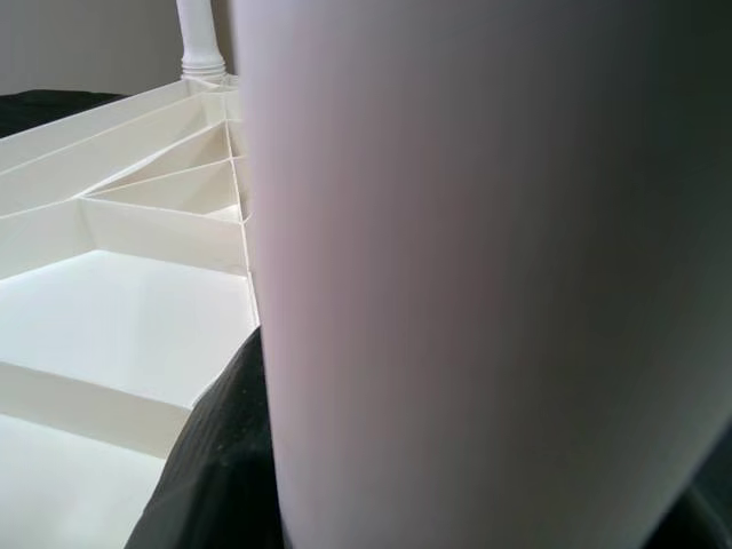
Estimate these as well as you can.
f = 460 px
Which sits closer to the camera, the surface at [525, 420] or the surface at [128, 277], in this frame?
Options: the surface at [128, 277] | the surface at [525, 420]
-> the surface at [525, 420]
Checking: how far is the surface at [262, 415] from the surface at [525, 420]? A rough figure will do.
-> 0.04 m
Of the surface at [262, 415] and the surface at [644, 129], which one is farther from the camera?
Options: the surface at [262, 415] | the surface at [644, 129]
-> the surface at [262, 415]
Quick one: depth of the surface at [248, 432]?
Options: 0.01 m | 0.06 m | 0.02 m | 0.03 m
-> 0.06 m
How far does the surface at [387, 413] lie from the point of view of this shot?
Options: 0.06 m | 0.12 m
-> 0.06 m
